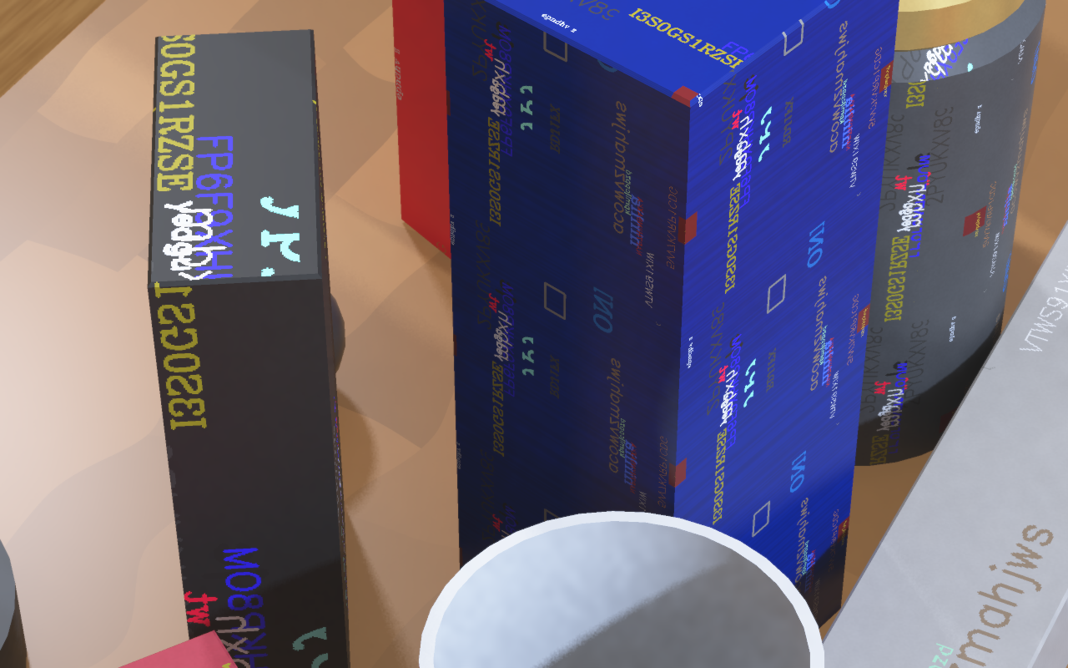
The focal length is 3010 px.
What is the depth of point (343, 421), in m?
0.81
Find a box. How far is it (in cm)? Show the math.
Location: (248, 346)
Edges: (156, 358), (332, 346)
Size in the image = √((332 - 156)² + (358 - 346)²) = 176 px
Physical size ≈ 3.7 cm
Depth = focal length × physical size / size in the image = 3010 × 3.7 / 176 = 63.3 cm
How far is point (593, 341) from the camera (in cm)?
64.6
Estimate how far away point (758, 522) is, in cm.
69.6
